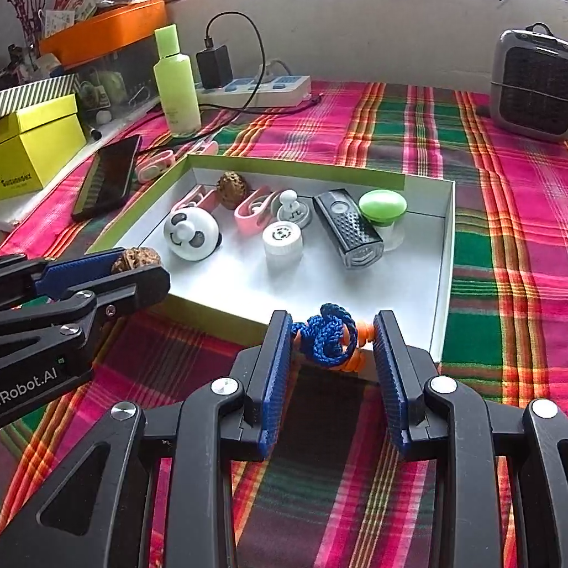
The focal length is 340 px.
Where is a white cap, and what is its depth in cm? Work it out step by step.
Position in the image: (280, 237)
Edge pixels: (263, 240), (302, 237)
Span in the image = sqrt((302 - 263)^2 + (240 - 237)^2) = 39 px
Real span ≈ 2.6 cm
Distance from the camera = focal length * real span / span in the image = 340 * 2.6 / 39 = 22.7 cm
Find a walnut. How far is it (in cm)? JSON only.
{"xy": [136, 257], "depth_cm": 14.6}
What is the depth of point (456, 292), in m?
0.21
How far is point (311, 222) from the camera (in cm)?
26.3
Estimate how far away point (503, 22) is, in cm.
44.8
